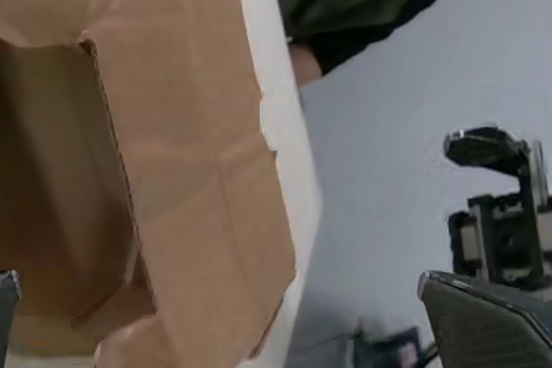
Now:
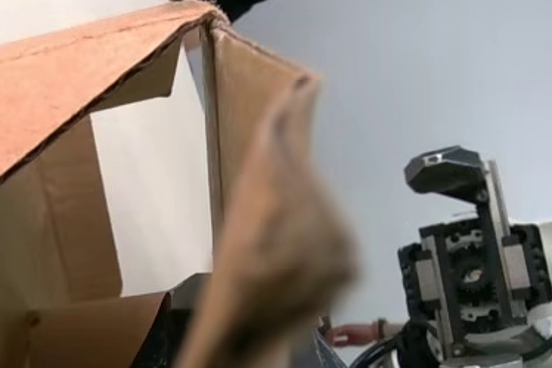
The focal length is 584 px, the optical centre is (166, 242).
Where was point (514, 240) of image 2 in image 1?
[548, 208]
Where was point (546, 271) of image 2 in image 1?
out of view
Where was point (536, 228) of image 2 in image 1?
out of view
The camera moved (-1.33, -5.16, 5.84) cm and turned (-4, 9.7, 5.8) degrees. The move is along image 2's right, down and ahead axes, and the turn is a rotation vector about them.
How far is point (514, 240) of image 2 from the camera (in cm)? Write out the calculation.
In image 1: (548, 208)
Lens distortion: too large to triangulate
Depth ≈ 24.2 cm
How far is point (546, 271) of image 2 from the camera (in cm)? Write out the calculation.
In image 1: out of view, so can't triangulate
Depth ≈ 24.0 cm
